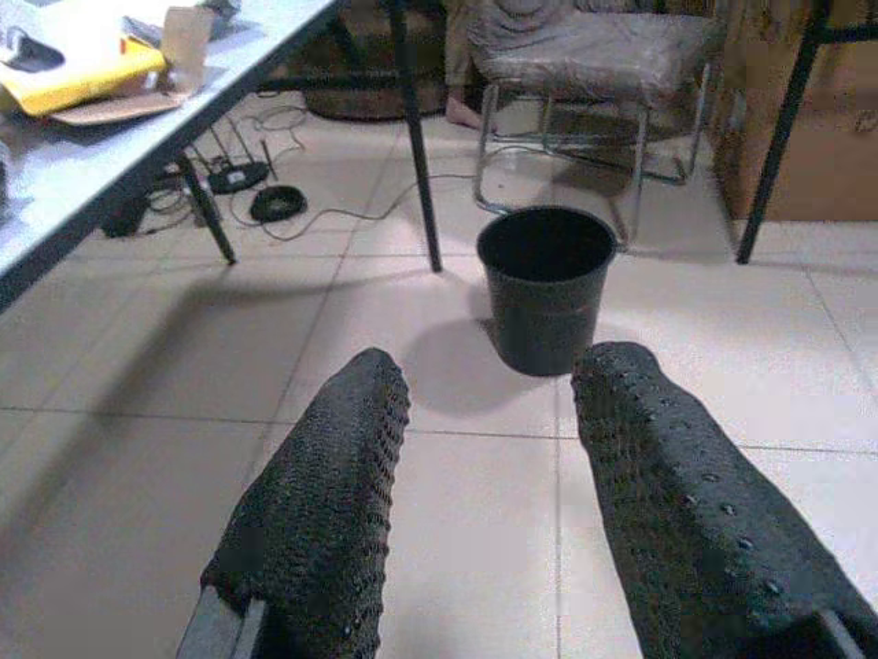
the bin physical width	19.7 centimetres
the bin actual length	31.0 centimetres
